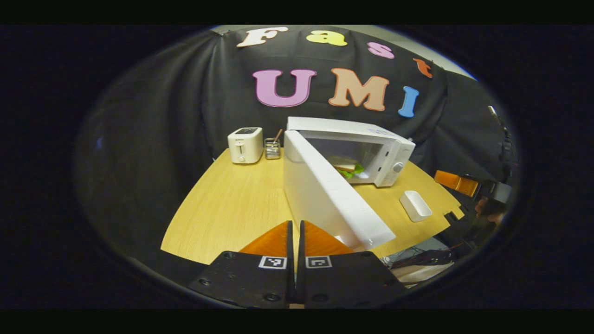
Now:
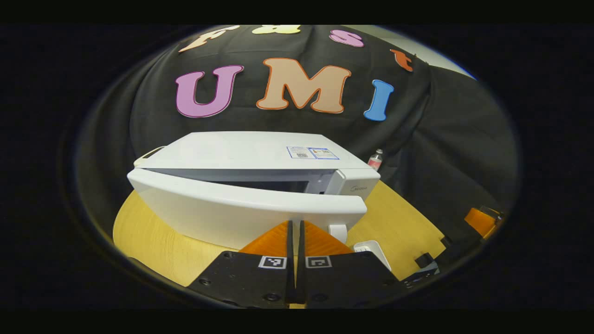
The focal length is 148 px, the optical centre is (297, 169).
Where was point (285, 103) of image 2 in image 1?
[347, 102]
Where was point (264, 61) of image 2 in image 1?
[332, 70]
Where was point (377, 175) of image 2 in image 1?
[414, 144]
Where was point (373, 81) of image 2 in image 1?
[404, 87]
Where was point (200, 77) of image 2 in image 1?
[279, 75]
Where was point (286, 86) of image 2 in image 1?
[348, 90]
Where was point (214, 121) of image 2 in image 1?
[291, 110]
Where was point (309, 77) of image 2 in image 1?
[362, 84]
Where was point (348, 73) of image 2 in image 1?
[387, 82]
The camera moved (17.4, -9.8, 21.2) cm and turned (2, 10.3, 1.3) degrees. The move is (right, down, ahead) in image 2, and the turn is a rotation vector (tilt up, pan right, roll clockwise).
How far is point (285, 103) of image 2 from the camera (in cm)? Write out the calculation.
In image 1: (347, 102)
Lens distortion: too large to triangulate
Estimated depth ≈ 51.5 cm
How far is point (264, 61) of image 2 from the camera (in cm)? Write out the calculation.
In image 1: (332, 70)
Lens distortion: too large to triangulate
Estimated depth ≈ 40.5 cm
